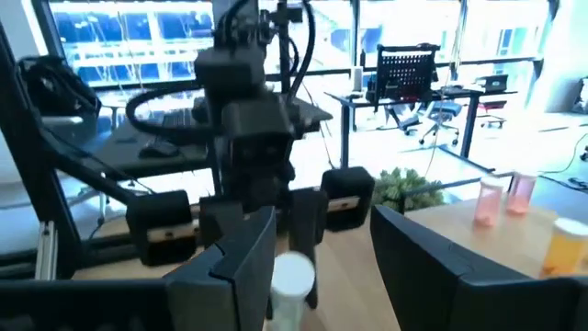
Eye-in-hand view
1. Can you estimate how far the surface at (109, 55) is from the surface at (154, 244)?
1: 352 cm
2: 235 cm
1
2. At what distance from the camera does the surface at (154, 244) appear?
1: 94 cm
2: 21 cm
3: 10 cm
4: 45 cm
2
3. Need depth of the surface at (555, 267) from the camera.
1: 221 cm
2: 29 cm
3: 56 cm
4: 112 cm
2
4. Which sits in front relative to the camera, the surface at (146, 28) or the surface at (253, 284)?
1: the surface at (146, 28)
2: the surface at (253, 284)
2
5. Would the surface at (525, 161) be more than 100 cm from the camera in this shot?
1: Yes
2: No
1
